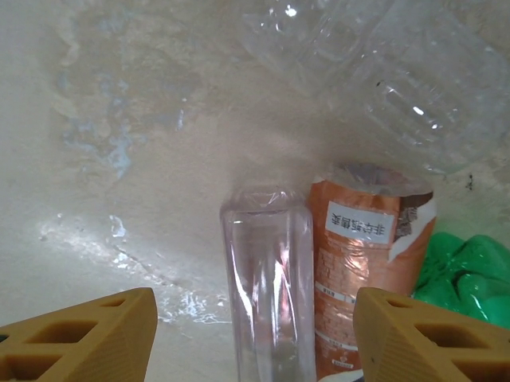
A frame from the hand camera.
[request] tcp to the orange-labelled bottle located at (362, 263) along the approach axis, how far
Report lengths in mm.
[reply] 41 mm ahead.
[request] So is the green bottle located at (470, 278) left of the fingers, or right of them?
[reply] It's right for the green bottle located at (470, 278).
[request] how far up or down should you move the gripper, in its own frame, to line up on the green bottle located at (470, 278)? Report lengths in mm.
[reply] Shift 39 mm down.
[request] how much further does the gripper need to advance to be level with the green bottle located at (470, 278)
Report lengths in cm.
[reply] 5.3 cm ahead.
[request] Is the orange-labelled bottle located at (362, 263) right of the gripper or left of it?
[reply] Pretty sure it's right.
